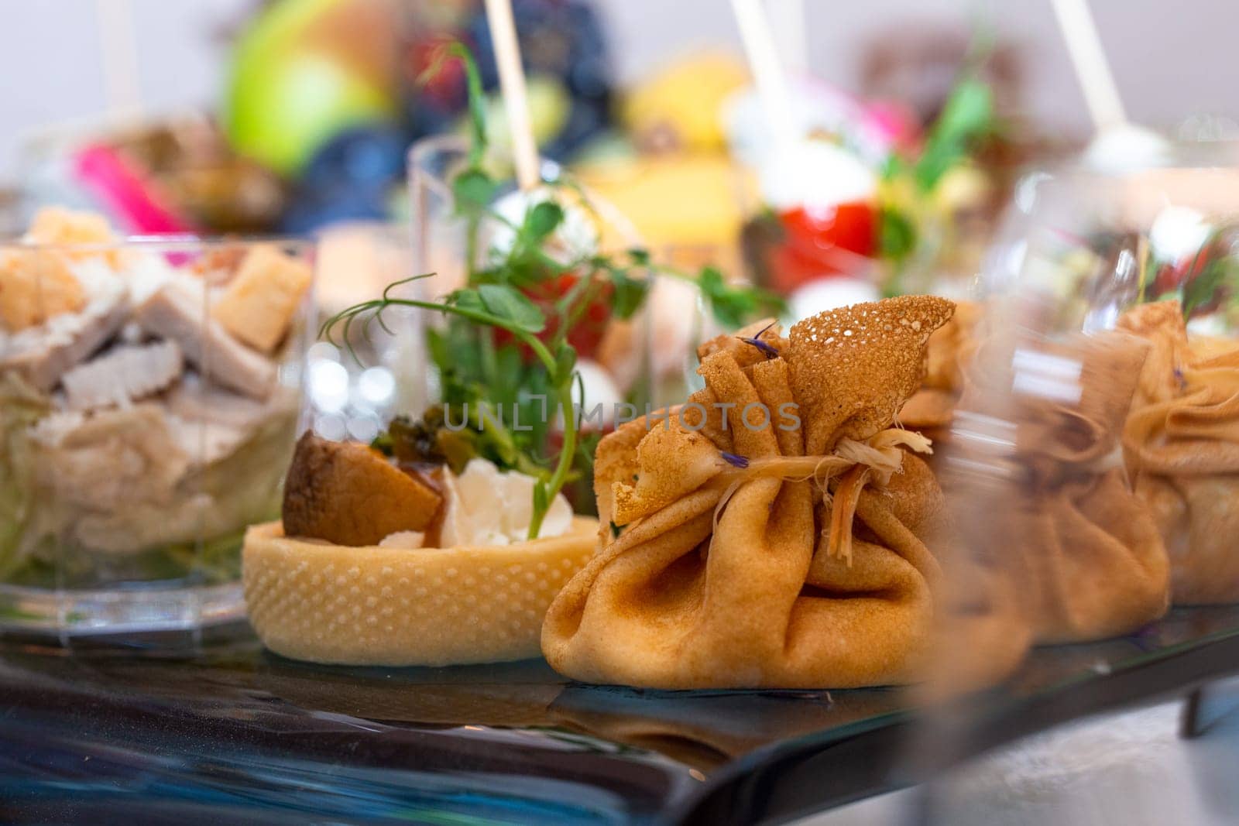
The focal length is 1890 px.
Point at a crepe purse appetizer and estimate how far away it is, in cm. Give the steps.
Location: (768, 519)
Endpoints: (623, 683), (951, 303)
Apparent size = √((951 - 623)² + (683 - 303)²) = 502 px
True size ≈ 7.0 cm
Depth = focal length · true size / apparent size = 1890 · 7.0 / 502 = 26.4 cm
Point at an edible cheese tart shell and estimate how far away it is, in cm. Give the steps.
Location: (406, 598)
Endpoints: (245, 603), (557, 591)
Apparent size = √((557 - 245)² + (603 - 591)²) = 312 px
True size ≈ 4.8 cm
Depth = focal length · true size / apparent size = 1890 · 4.8 / 312 = 29.1 cm
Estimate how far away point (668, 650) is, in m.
0.262
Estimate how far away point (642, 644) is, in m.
0.264
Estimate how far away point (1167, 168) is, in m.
0.238
